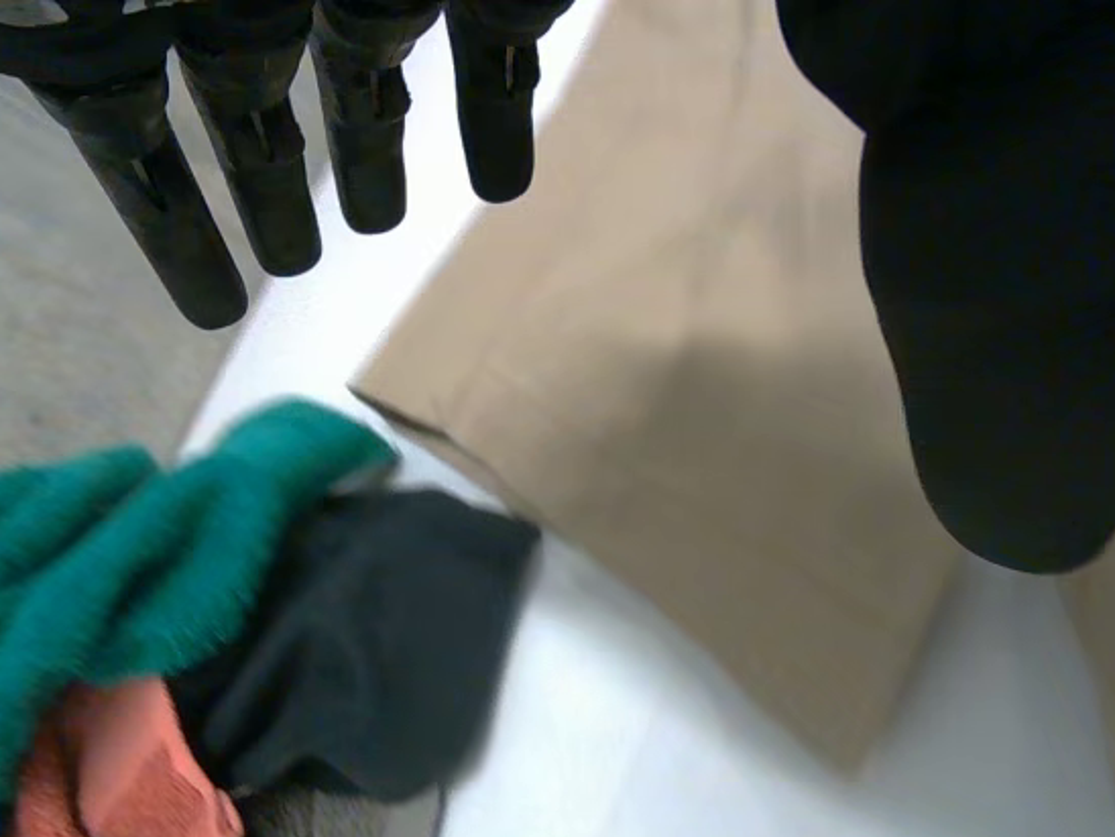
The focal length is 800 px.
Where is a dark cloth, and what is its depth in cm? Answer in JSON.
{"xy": [377, 654], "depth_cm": 24.1}
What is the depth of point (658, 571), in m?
0.227
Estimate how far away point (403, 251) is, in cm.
46.7
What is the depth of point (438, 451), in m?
0.335
